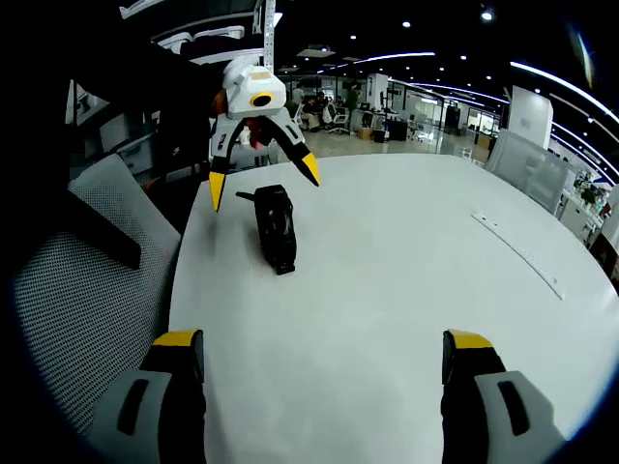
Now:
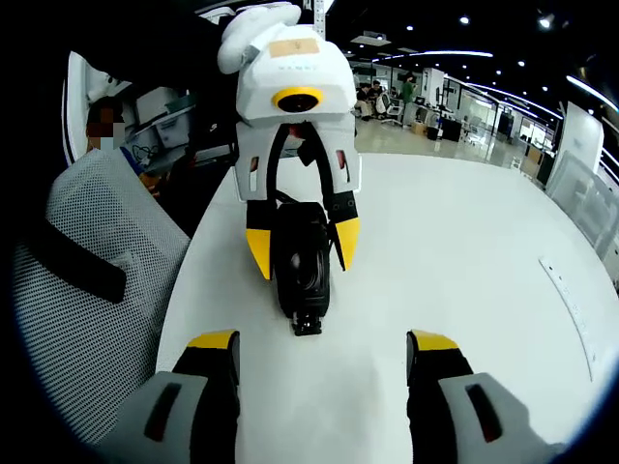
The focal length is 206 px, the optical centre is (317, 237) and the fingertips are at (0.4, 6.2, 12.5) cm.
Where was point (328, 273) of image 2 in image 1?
[293, 230]
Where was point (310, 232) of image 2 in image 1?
[278, 199]
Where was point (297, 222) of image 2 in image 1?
[268, 194]
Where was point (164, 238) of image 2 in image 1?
[163, 230]
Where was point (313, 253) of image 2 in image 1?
[282, 211]
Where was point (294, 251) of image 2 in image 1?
[269, 209]
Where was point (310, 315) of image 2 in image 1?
[286, 256]
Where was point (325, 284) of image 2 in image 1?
[292, 234]
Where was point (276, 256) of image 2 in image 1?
[257, 218]
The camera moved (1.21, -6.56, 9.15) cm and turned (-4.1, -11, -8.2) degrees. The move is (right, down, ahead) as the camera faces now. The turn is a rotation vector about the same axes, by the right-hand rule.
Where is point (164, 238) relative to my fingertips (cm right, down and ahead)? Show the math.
In image 1: (163, 230)
Lens distortion: too large to triangulate
Depth by eye ≈ 23.1 cm
Right of the camera ≈ -21.4 cm
Down from the camera ≈ 0.1 cm
Offset = (right, down, depth) − fingertips = (-21.4, 0.1, 23.1) − (0.4, 6.2, 12.5) = (-21.8, -6.1, 10.6) cm
If I closed now, would that point be between the fingertips? no
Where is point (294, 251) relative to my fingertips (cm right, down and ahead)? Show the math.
In image 1: (269, 209)
Lens distortion: small
Without the rotation = (269, 209) rotated by (4.1, 11, 8.2) degrees = (314, 191)
Disparity in y = 191 − 251 = -60 px
Pixels from centre = 191 − 237 = -46 px
Depth = (focal length × move down − pixels from centre × move ahead) ÷ disparity = (206 × (-6.56) − (-46) × 9.15) ÷ (-60) = (-1351.36 − (-420.9)) ÷ (-60) = -930.46 ÷ (-60) = 15.5 cm
Right of the camera = (x − centre x) × depth ÷ focal length = (294 − 317) × 15.5 ÷ 206 = -1.7 cm
Down from the camera = (y − centre y) × depth ÷ focal length = (251 − 237) × 15.5 ÷ 206 = 1.1 cm
Offset = (right, down, depth) − fingertips = (-1.7, 1.1, 15.5) − (0.4, 6.2, 12.5) = (-2.1, -5.1, 3.0) cm
If I closed now, would that point be between the fingertips? no
